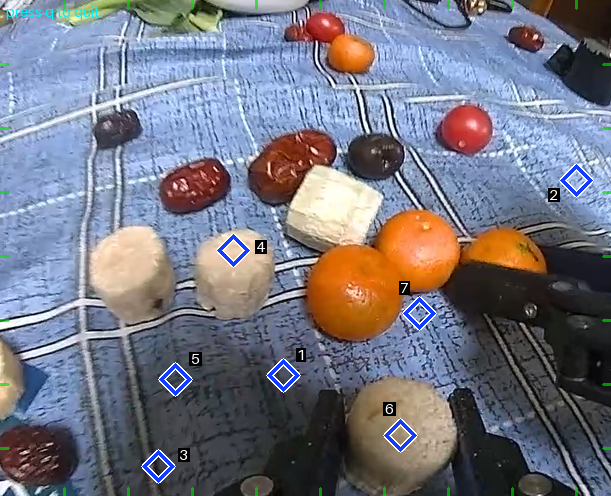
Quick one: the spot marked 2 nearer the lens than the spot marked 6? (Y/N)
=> N
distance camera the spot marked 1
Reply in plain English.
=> Roughly 142 mm.
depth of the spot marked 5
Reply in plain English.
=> Maybe 137 mm.
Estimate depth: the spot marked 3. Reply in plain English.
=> Depth: 117 mm.
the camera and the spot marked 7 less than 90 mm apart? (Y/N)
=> N
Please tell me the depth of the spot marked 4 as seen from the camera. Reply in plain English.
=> The camera is 150 mm from the spot marked 4.
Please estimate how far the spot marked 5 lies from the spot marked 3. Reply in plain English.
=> The distance is about 30 mm.
